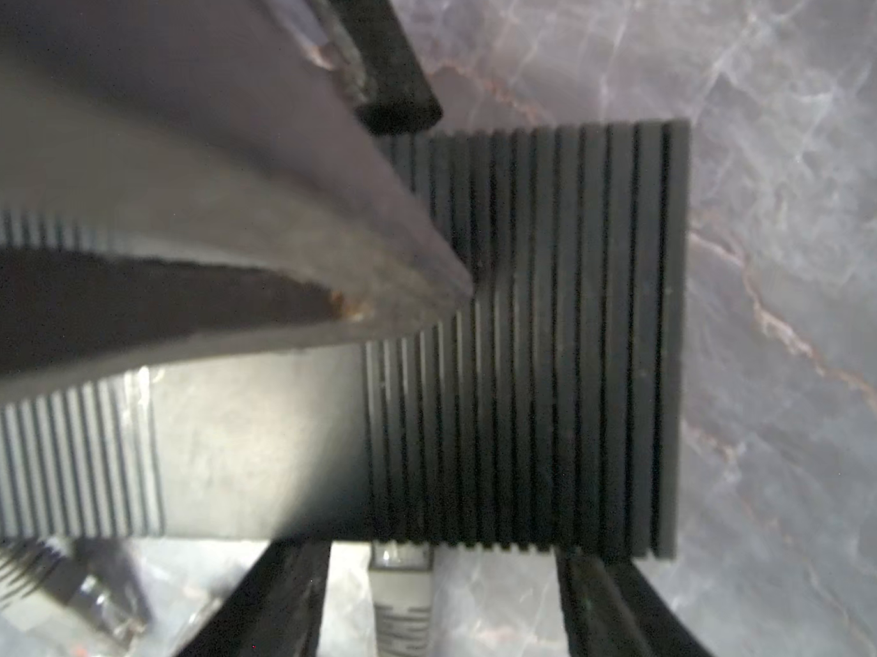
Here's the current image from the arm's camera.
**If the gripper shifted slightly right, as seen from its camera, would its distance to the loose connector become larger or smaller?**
Larger.

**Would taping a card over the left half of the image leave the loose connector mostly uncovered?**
No.

